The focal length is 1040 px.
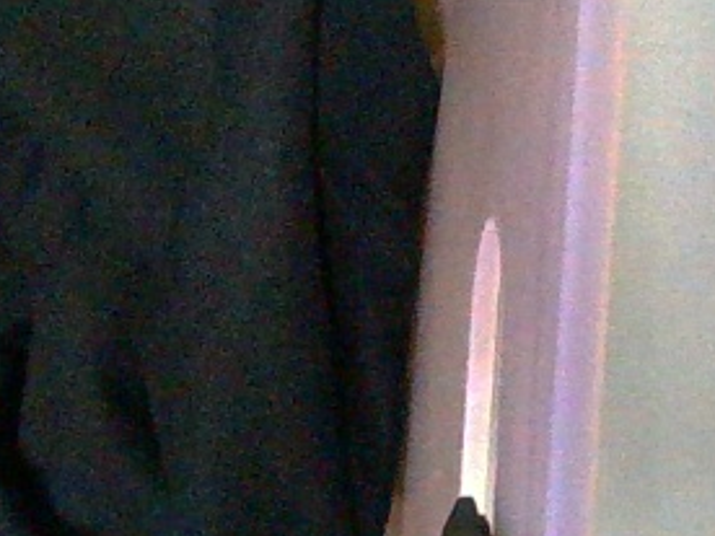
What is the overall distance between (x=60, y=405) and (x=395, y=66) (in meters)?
0.10

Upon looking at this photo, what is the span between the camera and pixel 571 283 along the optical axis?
73mm

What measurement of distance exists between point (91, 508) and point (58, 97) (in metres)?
0.09

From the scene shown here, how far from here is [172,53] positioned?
0.725ft

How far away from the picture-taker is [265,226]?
0.19 metres

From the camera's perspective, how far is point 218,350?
193 mm

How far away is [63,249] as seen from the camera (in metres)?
0.23

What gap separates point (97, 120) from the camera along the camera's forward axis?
0.23m

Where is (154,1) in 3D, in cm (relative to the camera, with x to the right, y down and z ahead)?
(-4.3, -5.7, 22.2)

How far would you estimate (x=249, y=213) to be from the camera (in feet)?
0.64

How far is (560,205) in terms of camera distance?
7.5cm

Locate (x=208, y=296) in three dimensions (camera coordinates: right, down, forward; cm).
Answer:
(-2.8, 0.6, 19.9)

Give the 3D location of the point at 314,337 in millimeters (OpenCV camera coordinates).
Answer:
(-8, 13, 193)

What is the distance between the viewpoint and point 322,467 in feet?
0.63
